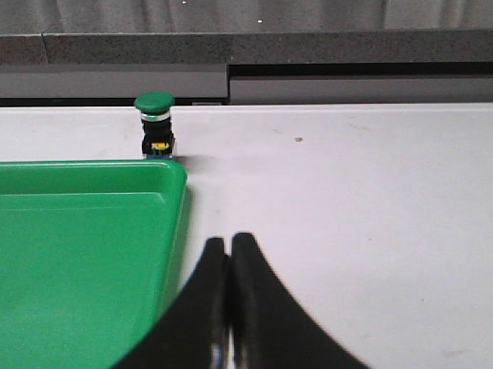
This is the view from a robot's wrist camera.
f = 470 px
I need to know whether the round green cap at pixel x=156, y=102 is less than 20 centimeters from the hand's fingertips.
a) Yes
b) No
b) No
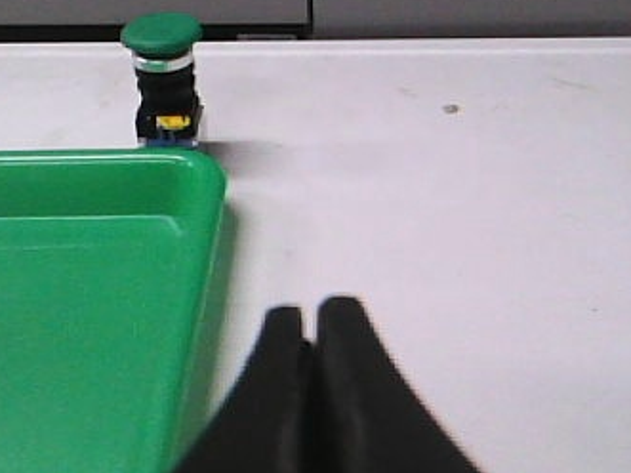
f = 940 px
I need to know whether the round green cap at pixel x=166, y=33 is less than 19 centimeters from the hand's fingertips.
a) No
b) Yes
a) No
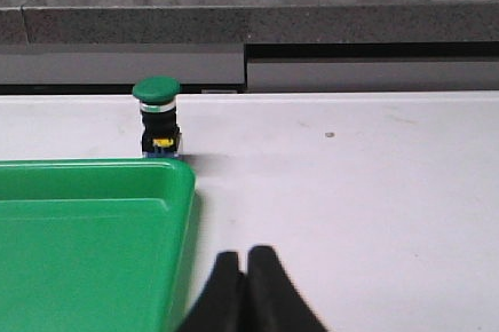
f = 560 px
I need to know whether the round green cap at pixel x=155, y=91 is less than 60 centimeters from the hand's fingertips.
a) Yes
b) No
a) Yes
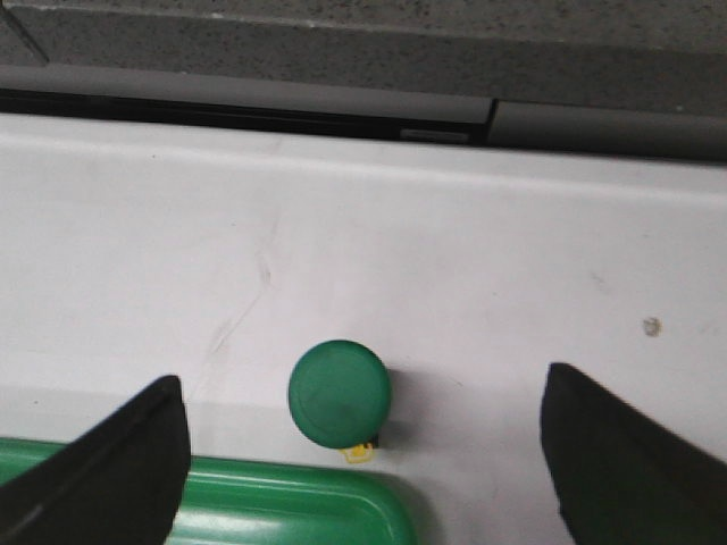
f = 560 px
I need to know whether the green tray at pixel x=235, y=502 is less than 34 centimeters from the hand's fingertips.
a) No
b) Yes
b) Yes
